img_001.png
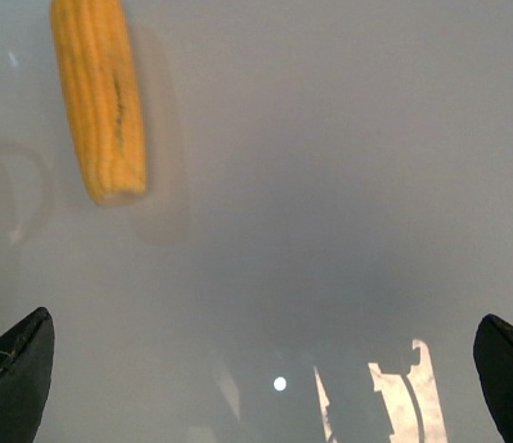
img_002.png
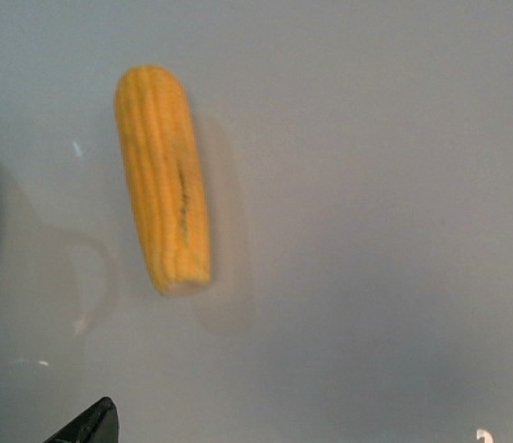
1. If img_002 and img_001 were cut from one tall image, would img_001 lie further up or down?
down
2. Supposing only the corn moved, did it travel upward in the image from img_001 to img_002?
no
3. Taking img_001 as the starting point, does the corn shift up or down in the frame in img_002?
down
